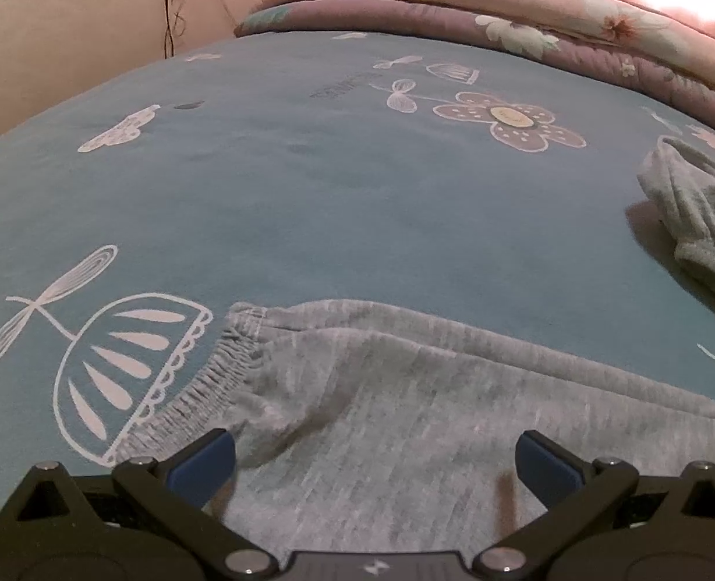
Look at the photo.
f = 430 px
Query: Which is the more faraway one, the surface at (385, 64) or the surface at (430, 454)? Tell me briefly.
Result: The surface at (385, 64) is farther.
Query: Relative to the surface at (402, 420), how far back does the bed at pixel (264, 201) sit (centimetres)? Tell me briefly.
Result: Approximately 13.0 centimetres.
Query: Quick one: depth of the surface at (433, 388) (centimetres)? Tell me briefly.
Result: That's 17.5 centimetres.
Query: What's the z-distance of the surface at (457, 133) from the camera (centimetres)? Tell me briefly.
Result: About 39.8 centimetres from the camera.
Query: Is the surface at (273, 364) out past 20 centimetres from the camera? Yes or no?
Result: no
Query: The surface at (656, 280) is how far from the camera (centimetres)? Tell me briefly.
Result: It's roughly 24.0 centimetres from the lens.
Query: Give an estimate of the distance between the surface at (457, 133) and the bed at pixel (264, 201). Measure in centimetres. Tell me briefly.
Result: About 21.1 centimetres apart.
